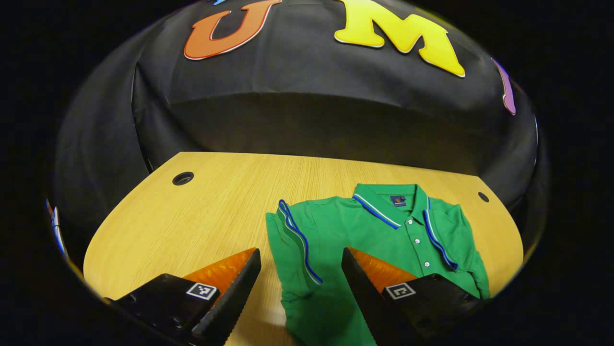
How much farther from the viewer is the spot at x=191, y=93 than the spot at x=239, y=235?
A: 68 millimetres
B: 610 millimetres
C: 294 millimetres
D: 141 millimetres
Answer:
A
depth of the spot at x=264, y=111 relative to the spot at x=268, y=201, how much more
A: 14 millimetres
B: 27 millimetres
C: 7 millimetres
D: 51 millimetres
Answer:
D
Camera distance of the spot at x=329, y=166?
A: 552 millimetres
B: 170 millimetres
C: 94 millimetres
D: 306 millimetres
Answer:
D
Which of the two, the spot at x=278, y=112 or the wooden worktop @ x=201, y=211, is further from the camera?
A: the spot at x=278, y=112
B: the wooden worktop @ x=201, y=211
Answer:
A
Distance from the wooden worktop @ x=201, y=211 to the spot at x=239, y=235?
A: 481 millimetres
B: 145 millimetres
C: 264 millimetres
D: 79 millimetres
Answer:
D
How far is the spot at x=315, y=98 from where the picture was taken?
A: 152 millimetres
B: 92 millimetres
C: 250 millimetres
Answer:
C
